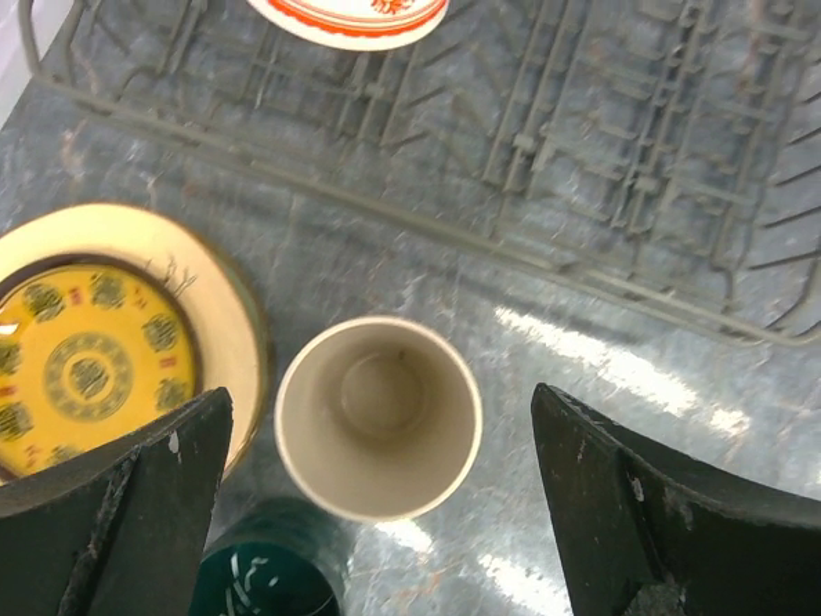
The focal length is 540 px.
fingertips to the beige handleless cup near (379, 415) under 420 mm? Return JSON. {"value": true}
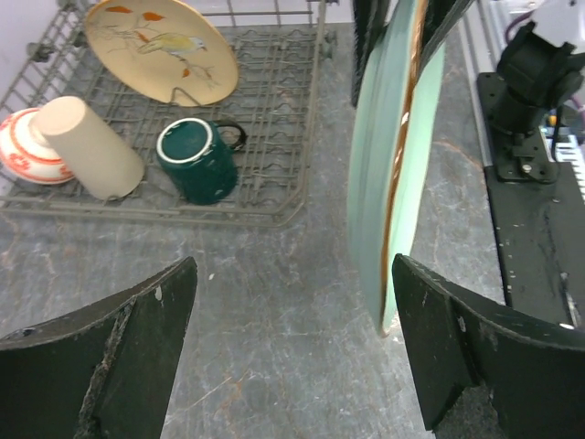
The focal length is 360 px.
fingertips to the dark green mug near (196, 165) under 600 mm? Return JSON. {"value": true}
